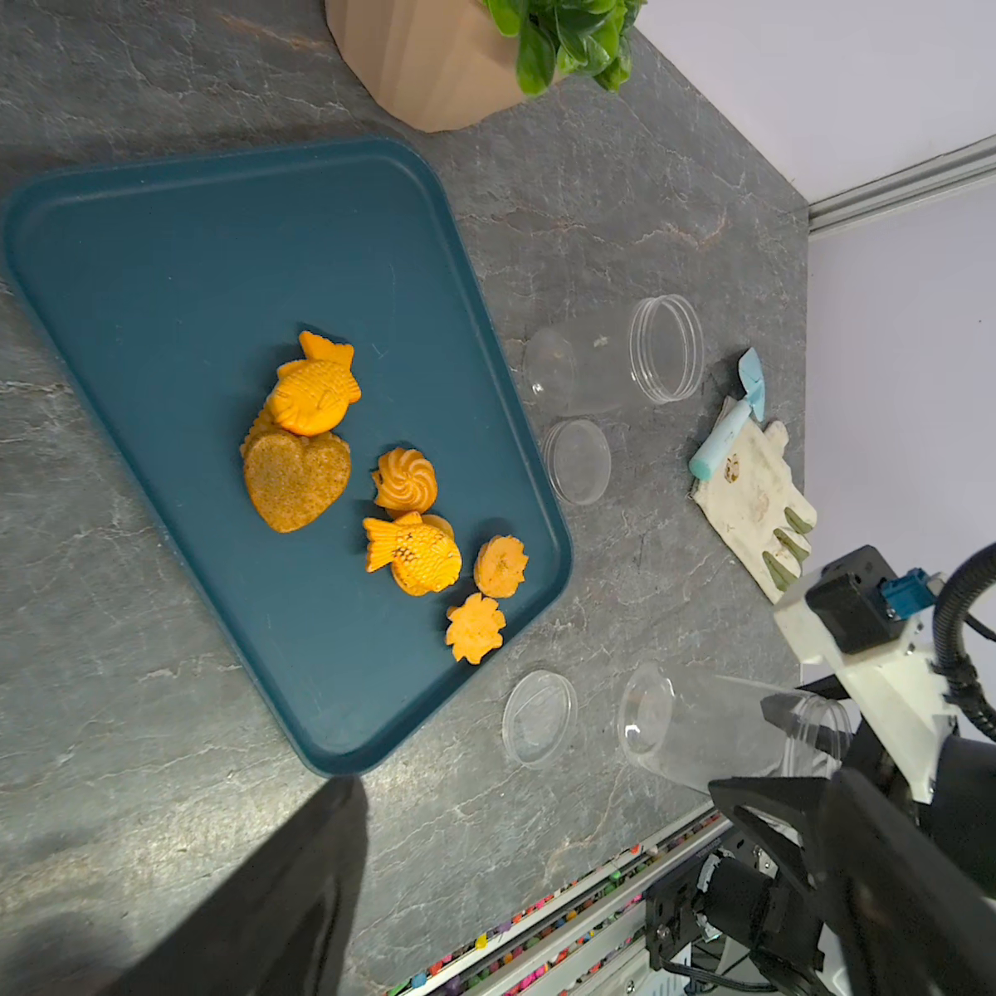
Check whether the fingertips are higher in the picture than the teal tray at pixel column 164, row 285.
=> No.
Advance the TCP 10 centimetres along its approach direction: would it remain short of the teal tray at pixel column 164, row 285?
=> yes
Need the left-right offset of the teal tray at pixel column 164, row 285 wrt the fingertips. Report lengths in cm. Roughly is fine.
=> The off-center distance of the teal tray at pixel column 164, row 285 from the gripper centerline is 19 centimetres to the left.
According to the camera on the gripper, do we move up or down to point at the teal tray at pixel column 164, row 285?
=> To be aimed dead at the teal tray at pixel column 164, row 285, I should move in my camera view up.
